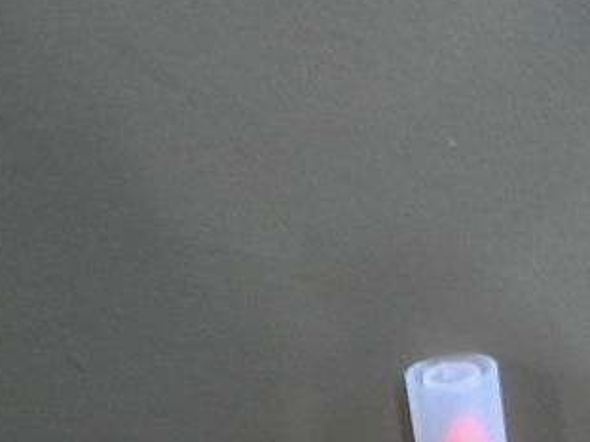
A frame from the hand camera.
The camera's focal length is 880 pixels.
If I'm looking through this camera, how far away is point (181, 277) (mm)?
Roughly 155 millimeters.
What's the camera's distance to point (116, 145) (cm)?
Roughly 15.1 centimeters.
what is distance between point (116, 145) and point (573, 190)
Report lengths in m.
Roughly 0.076 meters.
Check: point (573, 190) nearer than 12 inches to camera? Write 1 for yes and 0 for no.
1
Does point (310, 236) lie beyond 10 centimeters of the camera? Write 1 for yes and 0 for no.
1
